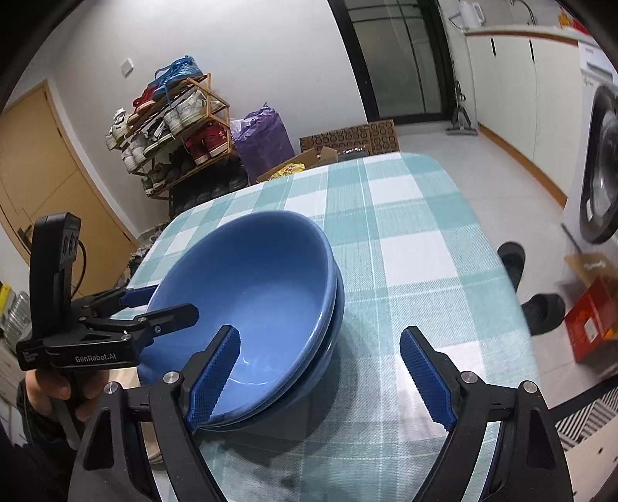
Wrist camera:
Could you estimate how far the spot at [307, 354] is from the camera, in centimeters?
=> 10.4 cm
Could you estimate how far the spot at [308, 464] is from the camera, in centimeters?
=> 14.2 cm
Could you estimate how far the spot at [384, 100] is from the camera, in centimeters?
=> 143.5 cm
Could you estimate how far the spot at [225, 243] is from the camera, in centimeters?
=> 21.2 cm
